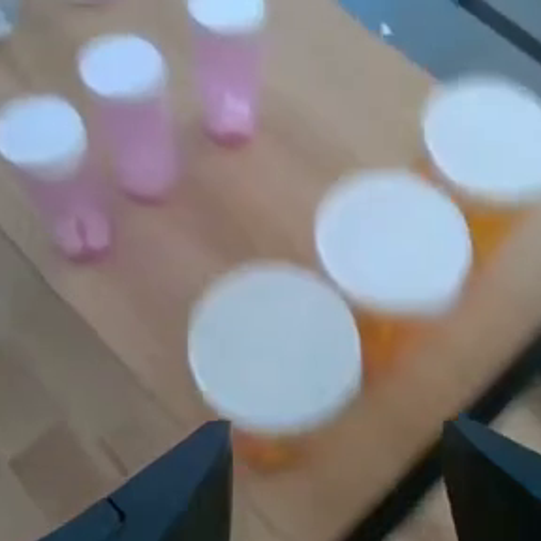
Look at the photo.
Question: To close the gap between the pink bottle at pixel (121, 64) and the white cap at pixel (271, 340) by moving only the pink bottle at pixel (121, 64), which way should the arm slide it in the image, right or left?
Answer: right

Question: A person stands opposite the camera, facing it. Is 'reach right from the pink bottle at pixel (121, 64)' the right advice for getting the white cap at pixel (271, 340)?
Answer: no

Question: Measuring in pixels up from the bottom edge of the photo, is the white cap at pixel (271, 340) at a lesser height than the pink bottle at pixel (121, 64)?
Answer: yes

